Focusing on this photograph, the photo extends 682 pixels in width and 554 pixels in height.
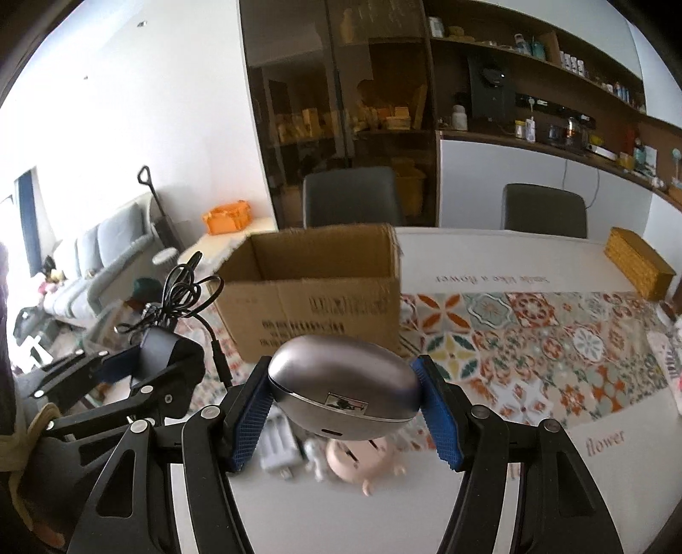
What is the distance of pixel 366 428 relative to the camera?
0.089m

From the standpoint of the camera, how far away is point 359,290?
0.260m

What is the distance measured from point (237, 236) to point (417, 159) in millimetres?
1135

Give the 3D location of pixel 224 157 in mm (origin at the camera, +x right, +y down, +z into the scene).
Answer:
(-821, -925, 1483)

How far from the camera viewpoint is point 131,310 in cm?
49.1

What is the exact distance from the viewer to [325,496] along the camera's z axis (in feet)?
0.730

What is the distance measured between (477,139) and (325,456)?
3.899 feet

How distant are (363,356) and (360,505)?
23.3 centimetres

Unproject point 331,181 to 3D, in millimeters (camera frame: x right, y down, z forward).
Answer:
(-54, -443, 972)

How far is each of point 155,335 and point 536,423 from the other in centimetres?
40.8

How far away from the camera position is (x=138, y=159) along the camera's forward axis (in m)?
1.476

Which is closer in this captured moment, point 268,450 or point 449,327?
point 268,450

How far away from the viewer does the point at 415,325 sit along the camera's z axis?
0.417 meters

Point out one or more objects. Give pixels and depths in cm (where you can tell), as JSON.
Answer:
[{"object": "cardboard box", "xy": [315, 294], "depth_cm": 26.9}, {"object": "woven yellow box", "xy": [639, 262]}, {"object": "patterned runner", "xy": [533, 336], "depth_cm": 35.4}, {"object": "silver oval case", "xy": [341, 390], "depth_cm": 8.6}]

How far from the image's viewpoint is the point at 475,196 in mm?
1015

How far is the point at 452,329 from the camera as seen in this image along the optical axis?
39.8cm

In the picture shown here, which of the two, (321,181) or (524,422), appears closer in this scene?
(524,422)

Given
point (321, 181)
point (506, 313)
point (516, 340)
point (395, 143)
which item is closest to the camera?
point (516, 340)
